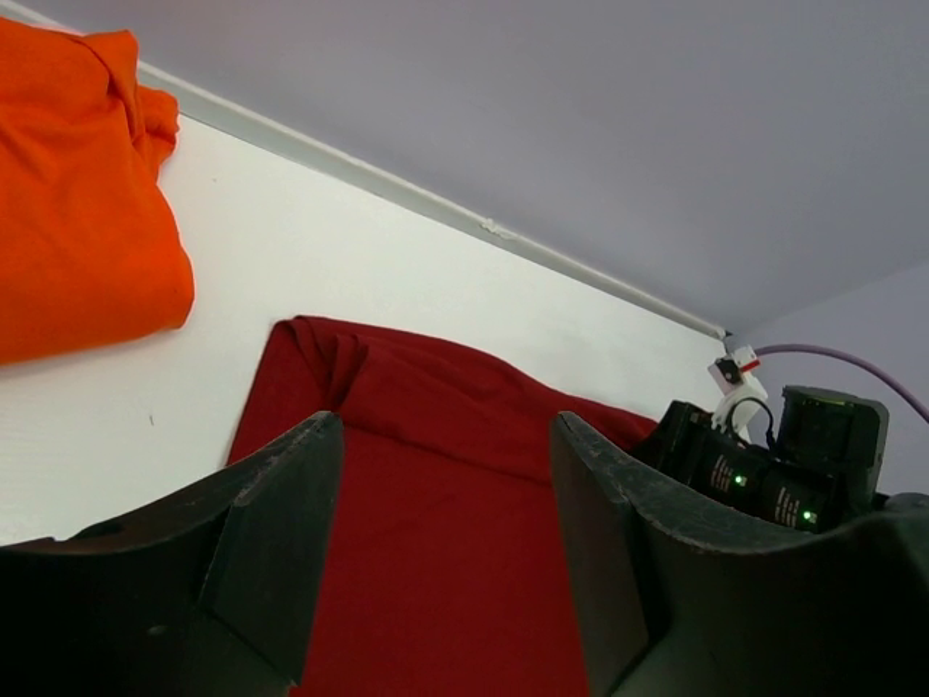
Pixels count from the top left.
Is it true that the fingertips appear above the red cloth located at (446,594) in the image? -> Yes.
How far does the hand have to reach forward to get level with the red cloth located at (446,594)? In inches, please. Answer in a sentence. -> Along the tool axis, the red cloth located at (446,594) sits beyond the tool tip by 1.8 in.
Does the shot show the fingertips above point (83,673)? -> Yes.
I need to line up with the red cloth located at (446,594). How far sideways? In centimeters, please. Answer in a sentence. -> Taken left-right from the claw, the red cloth located at (446,594) is located 1.1 cm left.
